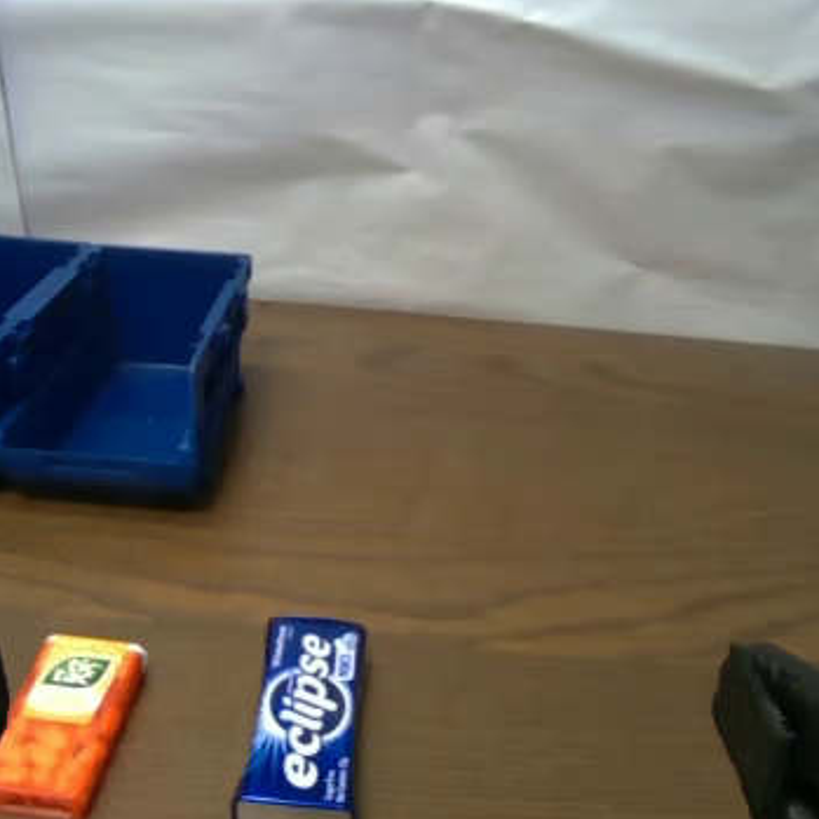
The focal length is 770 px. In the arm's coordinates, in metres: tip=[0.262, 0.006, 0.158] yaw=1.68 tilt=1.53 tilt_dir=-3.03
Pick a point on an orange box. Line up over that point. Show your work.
Orange box: at (73, 705)
Where the gripper would land: below the image
Offset right in the image: about -0.093 m
Offset up in the image: about 0.102 m
Image right, in the arm's axes = (cos(yaw), sin(yaw)) = (cos(1.68), sin(1.68)) = (-0.109, 0.994)
Image up, in the arm's axes = (-sin(yaw), cos(yaw)) = (-0.994, -0.109)
Move = offset right * image right + offset up * image up = -0.093 * (-0.109, 0.994) + 0.102 * (-0.994, -0.109) = (-0.091, -0.104) m
Target = tip + move = (0.262, 0.006) + (-0.091, -0.104) = (0.171, -0.098) m
Length of the move = sqrt((-0.091)^2 + (-0.104)^2) = 0.138 m
Lined up before moving (within 0.02 m)? 0.138 >= 0.02, so no
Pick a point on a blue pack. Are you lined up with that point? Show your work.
Blue pack: at (296, 777)
Where the gripper would land: below the image
Offset right in the image: about -0.015 m
Offset up in the image: about 0.078 m
Image right, in the arm's axes = (cos(yaw), sin(yaw)) = (cos(1.68), sin(1.68)) = (-0.109, 0.994)
Image up, in the arm's axes = (-sin(yaw), cos(yaw)) = (-0.994, -0.109)
Move = offset right * image right + offset up * image up = -0.015 * (-0.109, 0.994) + 0.078 * (-0.994, -0.109) = (-0.076, -0.023) m
Target = tip + move = (0.262, 0.006) + (-0.076, -0.023) = (0.186, -0.017) m
Length of the move = sqrt((-0.076)^2 + (-0.023)^2) = 0.079 m
Lined up (within 0.02 m)? 0.079 >= 0.02, so no
